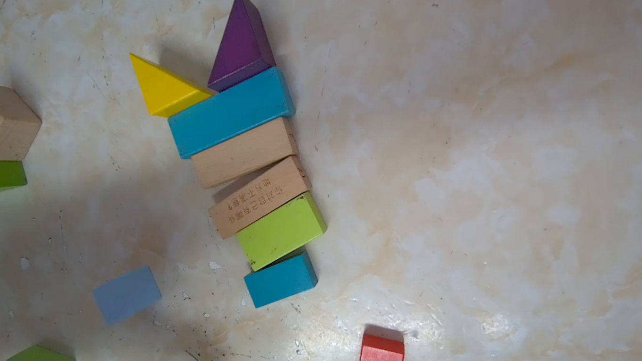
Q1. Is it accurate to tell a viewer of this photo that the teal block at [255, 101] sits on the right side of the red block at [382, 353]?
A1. no

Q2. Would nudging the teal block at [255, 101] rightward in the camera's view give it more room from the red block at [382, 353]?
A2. no

